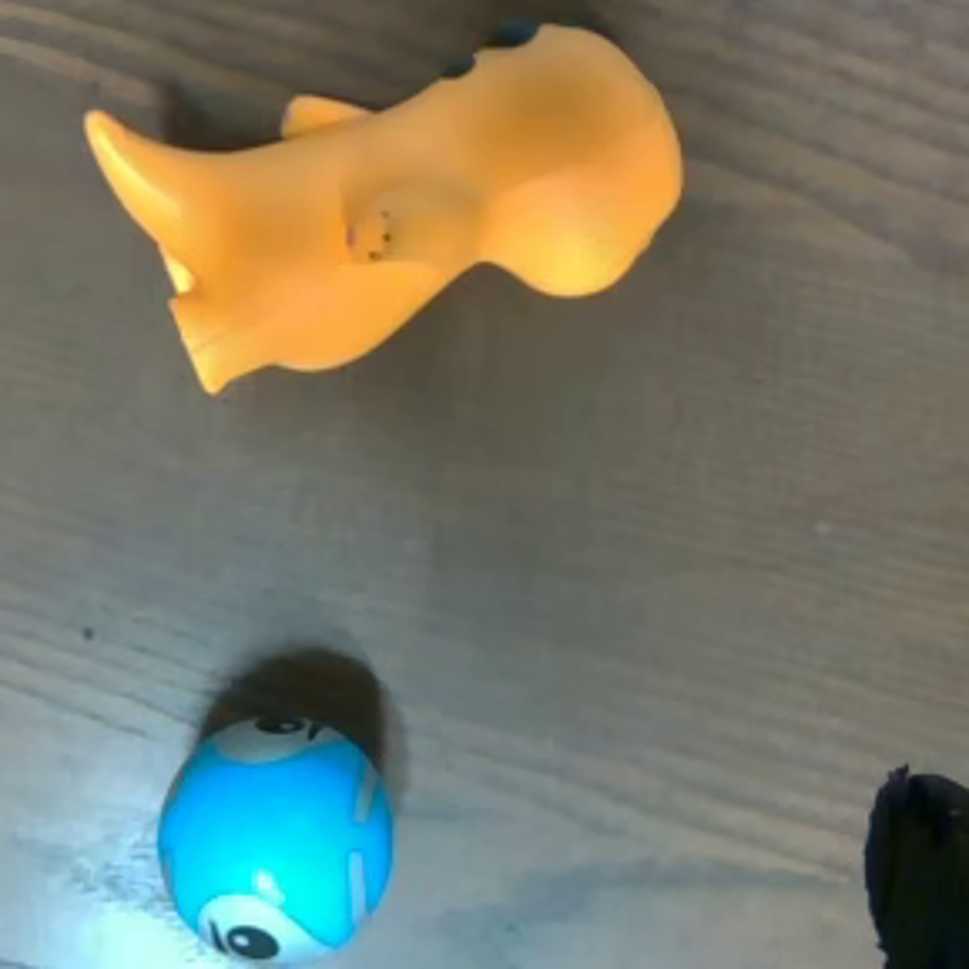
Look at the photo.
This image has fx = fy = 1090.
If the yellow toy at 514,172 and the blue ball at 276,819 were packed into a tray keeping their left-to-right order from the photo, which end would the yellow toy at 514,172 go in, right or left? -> right
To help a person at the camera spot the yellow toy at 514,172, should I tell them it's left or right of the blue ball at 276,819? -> right
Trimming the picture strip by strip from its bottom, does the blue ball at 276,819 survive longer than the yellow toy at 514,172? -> no
